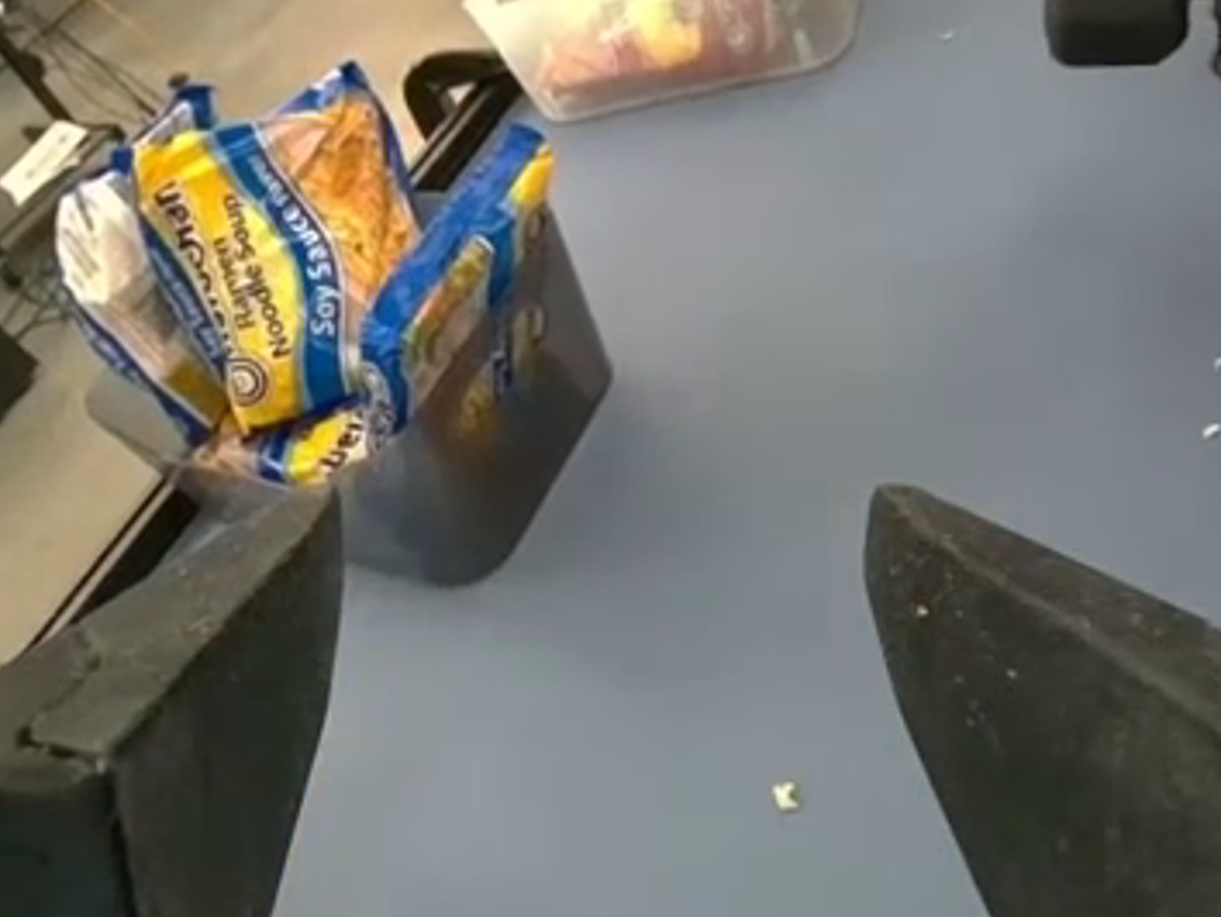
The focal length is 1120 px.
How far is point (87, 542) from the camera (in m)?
2.141
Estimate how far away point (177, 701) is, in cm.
6.7
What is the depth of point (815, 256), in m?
0.459
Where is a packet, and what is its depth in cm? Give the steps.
Position in the image: (270, 194)
Opposite edges: (245, 125), (347, 396)
Span in pixels = √((347 − 245)² + (396 − 125)²) = 290 px
Actual span ≈ 11.8 cm
Depth = focal length × actual span / span in pixels = 1120 × 11.8 / 290 = 45.6 cm
